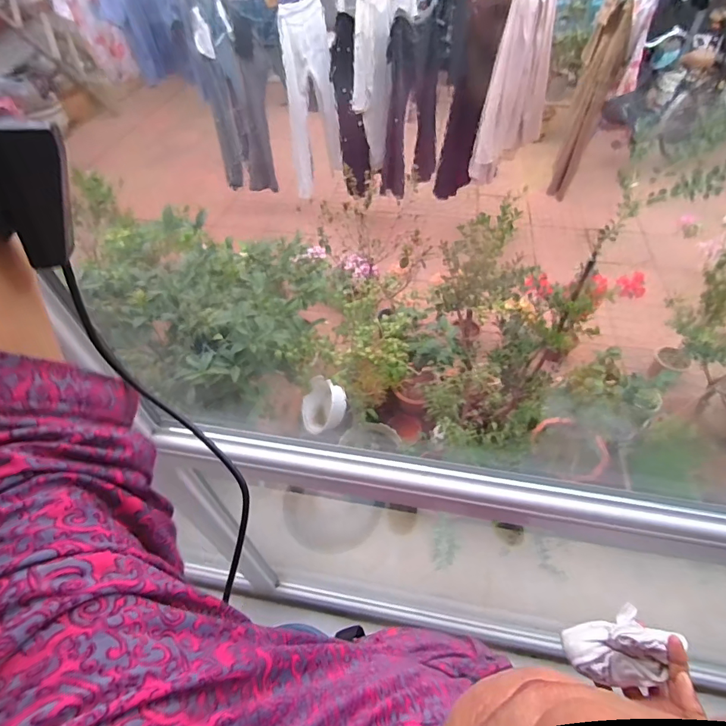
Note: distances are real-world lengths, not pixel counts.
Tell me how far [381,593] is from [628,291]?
1.929m

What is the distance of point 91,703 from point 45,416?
0.476 ft

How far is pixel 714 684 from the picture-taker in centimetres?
133.7

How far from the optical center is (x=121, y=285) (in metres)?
1.543

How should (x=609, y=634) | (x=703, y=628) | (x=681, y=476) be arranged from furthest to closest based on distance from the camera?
(x=681, y=476) → (x=703, y=628) → (x=609, y=634)

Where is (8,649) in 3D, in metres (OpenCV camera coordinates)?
(-0.139, 0.112, 0.166)

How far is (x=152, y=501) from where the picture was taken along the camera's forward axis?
0.274 meters

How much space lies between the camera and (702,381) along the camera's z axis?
6.087 feet

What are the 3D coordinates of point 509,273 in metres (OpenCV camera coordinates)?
(0.470, -0.288, 1.363)

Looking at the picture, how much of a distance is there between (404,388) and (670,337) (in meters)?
1.489

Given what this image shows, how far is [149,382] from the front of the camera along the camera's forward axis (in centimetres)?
146.0

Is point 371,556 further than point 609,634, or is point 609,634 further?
point 371,556

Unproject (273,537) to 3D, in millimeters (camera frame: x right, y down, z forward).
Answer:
(-316, 613, 1493)

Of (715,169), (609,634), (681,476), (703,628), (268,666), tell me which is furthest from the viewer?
(681,476)

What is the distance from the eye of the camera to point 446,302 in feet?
4.583

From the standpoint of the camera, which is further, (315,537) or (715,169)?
(315,537)

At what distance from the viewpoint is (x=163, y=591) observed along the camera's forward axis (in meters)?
0.222

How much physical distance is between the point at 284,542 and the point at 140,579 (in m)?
1.405

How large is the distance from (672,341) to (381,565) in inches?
77.53

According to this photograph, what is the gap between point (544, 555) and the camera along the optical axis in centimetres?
150.8

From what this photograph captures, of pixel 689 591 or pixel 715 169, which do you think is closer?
pixel 715 169

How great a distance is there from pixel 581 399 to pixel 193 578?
141.0 centimetres

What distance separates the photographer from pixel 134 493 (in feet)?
0.838
